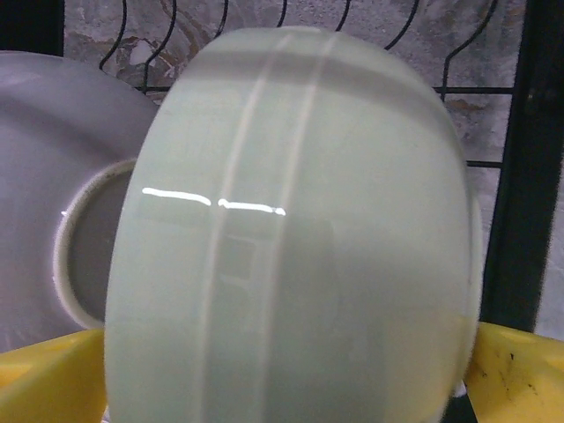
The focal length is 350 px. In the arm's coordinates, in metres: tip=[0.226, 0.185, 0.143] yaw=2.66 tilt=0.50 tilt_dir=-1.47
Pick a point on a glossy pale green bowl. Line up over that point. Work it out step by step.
Glossy pale green bowl: at (294, 279)
Going straight down, the gripper lands at: (287, 342)
Error right in the picture ≈ 0.011 m
Error up in the picture ≈ 0.025 m
Picture right, in the arm's axes = (cos(yaw), sin(yaw)) = (cos(2.66), sin(2.66)) = (-0.886, 0.463)
Picture up, in the arm's axes = (-sin(yaw), cos(yaw)) = (-0.463, -0.886)
Move = error right * picture right + error up * picture up = 0.011 * (-0.886, 0.463) + 0.025 * (-0.463, -0.886) = (-0.021, -0.017) m
Goal = tip + move = (0.226, 0.185) + (-0.021, -0.017) = (0.205, 0.168) m
Distance to move = sqrt((-0.021)^2 + (-0.017)^2) = 0.027 m
Lined up before the move (within 0.02 m)? 0.027 >= 0.02, so no
